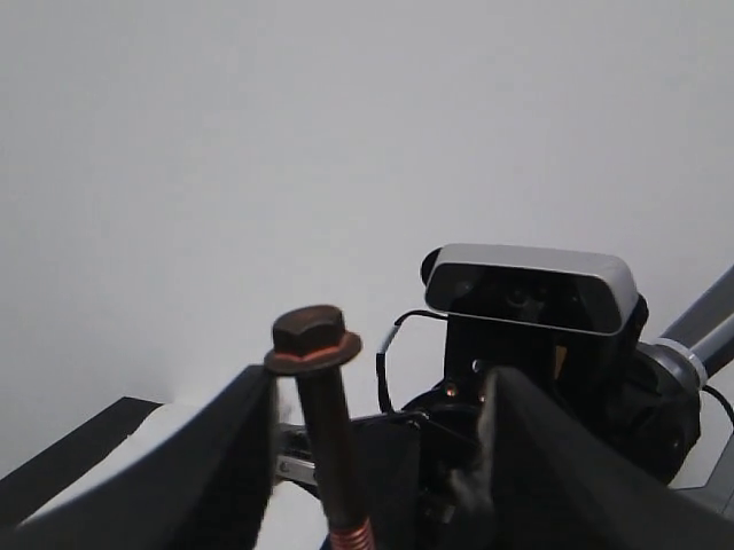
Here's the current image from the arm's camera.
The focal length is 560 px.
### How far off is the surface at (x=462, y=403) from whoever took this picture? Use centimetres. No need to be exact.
21

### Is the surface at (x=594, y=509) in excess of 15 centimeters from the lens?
No.

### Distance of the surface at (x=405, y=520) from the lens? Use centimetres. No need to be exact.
18

